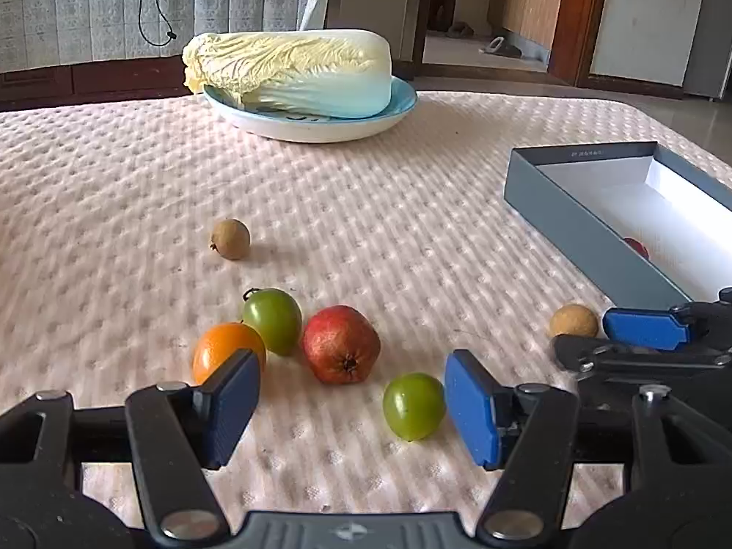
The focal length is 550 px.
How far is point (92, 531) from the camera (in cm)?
5.4
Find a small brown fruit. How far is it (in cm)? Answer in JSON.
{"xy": [576, 321], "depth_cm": 26.2}
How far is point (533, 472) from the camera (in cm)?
7.0
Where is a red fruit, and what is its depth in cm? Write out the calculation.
Location: (340, 344)
Opposite edges: (302, 344), (380, 344)
Size in pixels = 380 − 302 = 78 px
Actual size ≈ 3.4 cm
Distance = focal length × actual size / size in pixels = 550 × 3.4 / 78 = 24.0 cm
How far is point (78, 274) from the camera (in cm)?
28.7
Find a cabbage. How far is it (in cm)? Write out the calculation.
Location: (337, 73)
Opposite edges: (185, 74), (391, 74)
Size in pixels = 391 − 185 = 206 px
Actual size ≈ 19.1 cm
Distance = focal length × actual size / size in pixels = 550 × 19.1 / 206 = 51.0 cm
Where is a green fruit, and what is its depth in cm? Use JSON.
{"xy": [414, 397], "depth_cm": 21.3}
